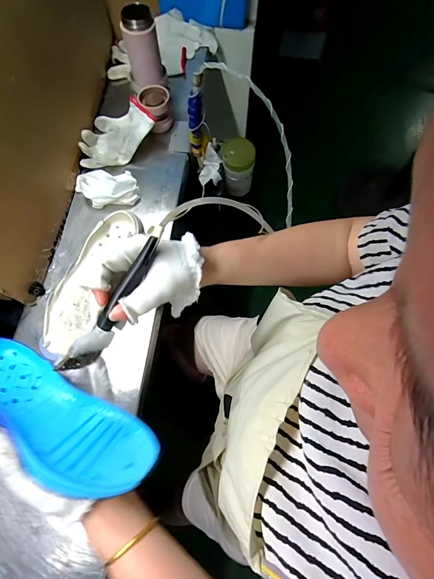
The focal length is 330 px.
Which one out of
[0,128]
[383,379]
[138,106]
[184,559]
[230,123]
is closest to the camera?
[383,379]

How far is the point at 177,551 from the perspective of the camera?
0.33 meters

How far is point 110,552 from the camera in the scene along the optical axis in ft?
1.03

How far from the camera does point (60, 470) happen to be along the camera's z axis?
1.044ft

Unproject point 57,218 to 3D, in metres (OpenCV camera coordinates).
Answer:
(-0.309, -0.139, 0.645)

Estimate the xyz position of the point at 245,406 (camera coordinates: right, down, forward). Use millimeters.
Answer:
(25, 103, 292)

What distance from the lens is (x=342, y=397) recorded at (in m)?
0.23

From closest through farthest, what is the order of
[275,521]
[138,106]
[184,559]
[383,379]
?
[383,379], [275,521], [184,559], [138,106]

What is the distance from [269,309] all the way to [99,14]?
0.79 m

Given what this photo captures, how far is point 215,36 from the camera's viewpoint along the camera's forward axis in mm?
855

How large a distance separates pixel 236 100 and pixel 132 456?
3.118 feet

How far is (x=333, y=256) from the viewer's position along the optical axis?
39.0cm

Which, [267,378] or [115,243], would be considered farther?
[115,243]

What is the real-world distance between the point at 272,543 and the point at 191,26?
1.03 m

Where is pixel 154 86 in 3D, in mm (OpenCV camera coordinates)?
(-133, -430, 703)

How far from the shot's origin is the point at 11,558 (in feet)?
1.54

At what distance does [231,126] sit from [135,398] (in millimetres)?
865

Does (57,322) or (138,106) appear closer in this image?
(57,322)

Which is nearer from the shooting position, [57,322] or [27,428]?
[27,428]

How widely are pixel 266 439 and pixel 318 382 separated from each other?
58 millimetres

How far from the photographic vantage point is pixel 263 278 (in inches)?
15.09

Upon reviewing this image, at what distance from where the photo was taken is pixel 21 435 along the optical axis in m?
0.33

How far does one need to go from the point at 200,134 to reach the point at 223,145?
10.3 centimetres
